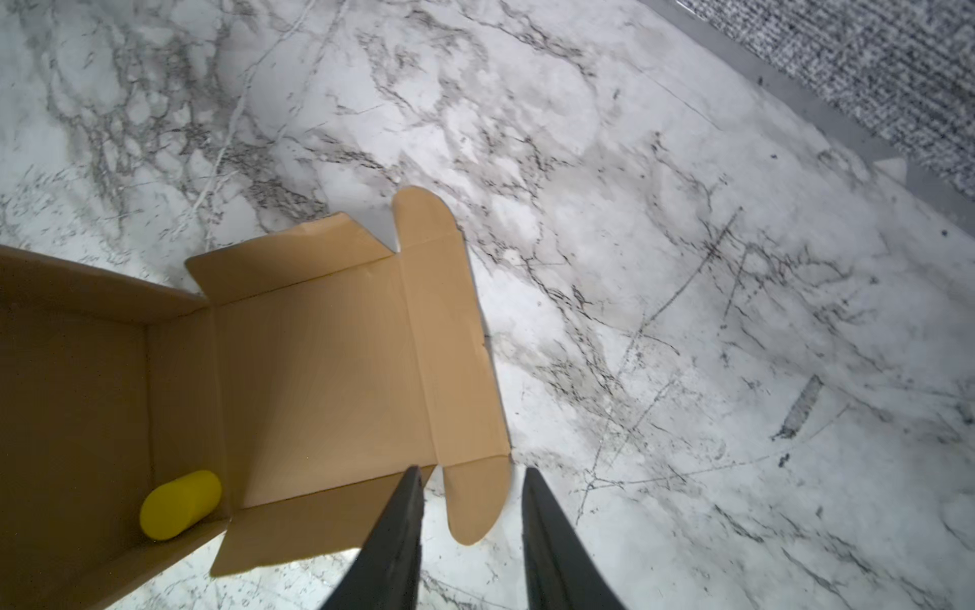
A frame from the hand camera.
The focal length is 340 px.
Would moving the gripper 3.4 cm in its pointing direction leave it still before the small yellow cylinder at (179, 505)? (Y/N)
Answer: Y
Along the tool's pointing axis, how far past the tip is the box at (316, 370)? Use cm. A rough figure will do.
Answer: 14 cm
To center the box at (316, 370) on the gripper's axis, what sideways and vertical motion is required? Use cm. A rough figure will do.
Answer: 11 cm left, 7 cm down
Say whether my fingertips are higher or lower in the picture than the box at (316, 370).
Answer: lower
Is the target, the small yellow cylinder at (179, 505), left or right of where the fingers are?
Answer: left
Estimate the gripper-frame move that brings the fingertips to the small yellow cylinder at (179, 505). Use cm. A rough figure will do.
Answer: 19 cm left, 13 cm down, 8 cm forward
